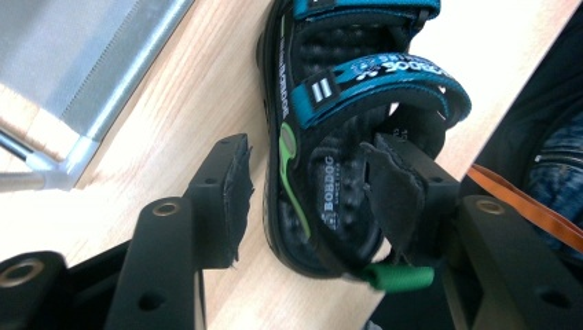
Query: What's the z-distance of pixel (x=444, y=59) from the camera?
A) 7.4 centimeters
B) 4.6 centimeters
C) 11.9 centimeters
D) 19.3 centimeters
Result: D)
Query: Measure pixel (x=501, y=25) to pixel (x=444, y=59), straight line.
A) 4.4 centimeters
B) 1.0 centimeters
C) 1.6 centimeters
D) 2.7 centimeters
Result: A)
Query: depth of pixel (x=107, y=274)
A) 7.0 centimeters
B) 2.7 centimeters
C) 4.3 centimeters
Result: A)
